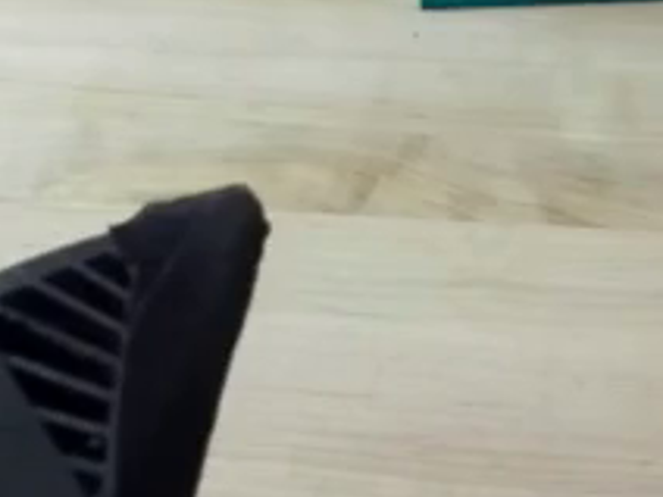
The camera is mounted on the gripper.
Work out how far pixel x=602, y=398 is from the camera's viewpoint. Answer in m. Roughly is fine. I'd say 0.34 m.
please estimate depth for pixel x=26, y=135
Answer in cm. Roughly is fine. It's 47 cm away.
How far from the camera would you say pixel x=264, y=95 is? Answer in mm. It's roughly 466 mm from the lens.
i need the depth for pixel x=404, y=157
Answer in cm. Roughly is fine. That's 43 cm.
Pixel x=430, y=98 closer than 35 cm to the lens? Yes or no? no
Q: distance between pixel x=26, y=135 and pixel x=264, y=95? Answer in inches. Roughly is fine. ~4 in
